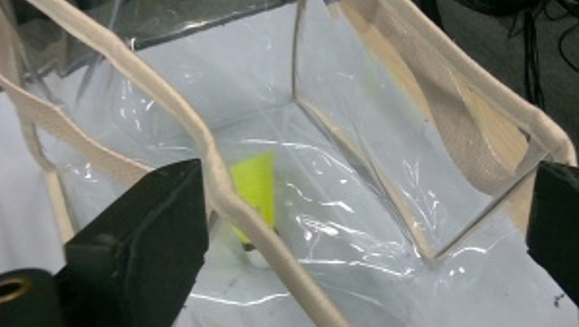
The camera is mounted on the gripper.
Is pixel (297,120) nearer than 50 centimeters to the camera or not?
yes
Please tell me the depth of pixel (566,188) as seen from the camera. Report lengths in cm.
7.9 centimeters or so.
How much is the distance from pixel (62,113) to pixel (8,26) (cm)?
Close to 6.1 centimeters.
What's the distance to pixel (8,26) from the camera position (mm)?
Depth: 207 millimeters.
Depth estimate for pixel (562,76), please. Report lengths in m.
That's 1.271 meters.
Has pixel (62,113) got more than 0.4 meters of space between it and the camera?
no
